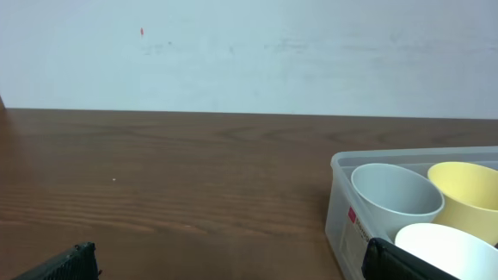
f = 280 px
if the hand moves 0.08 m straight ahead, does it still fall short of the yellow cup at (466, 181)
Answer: Yes.
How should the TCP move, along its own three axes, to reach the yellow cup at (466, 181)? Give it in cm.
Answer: 24.5 right, then 7.4 down, then 17.0 forward
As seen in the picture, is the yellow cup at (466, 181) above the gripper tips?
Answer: Yes.
